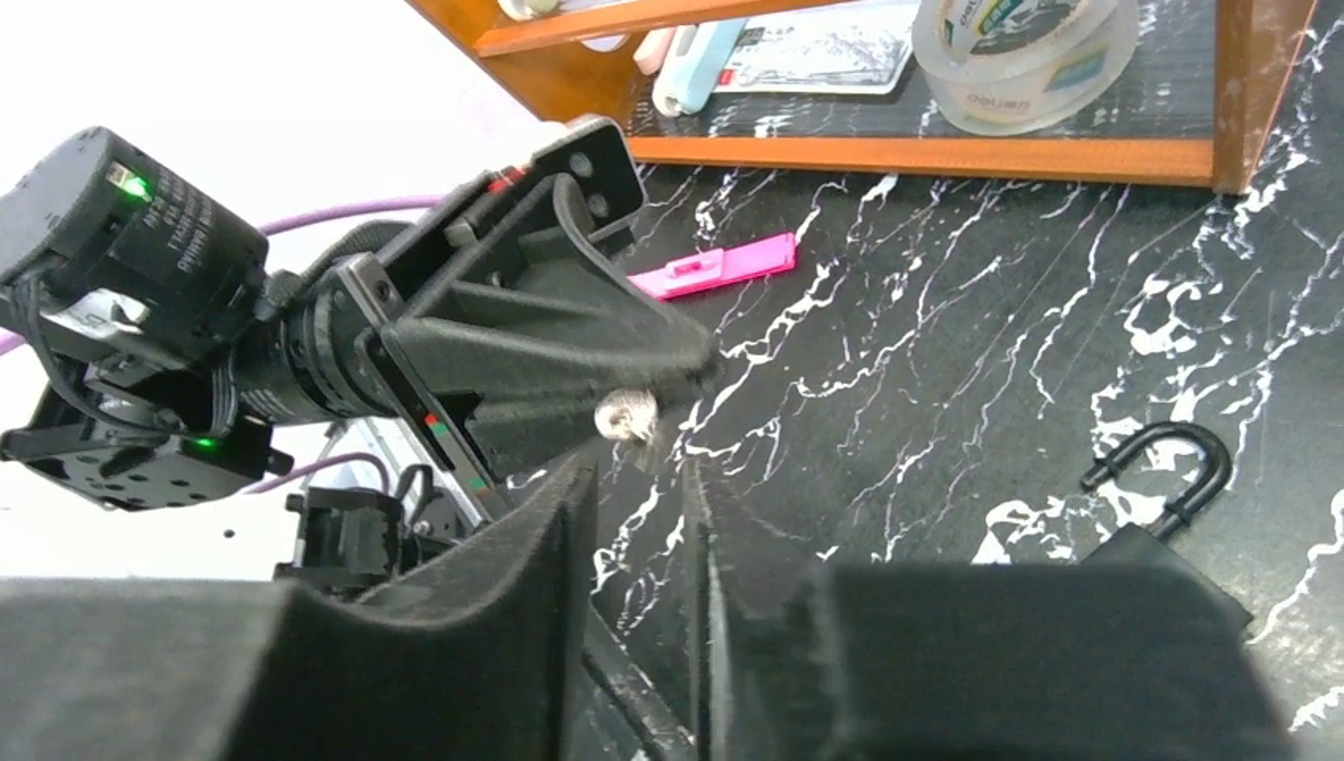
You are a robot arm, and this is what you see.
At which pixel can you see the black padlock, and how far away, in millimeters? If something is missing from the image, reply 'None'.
column 1145, row 549, 289 mm
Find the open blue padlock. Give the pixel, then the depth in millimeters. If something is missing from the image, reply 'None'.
None
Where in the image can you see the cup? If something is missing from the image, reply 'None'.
None
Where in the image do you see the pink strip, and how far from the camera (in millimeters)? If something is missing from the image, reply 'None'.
column 712, row 265, 500 mm
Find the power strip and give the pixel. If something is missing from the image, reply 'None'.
None
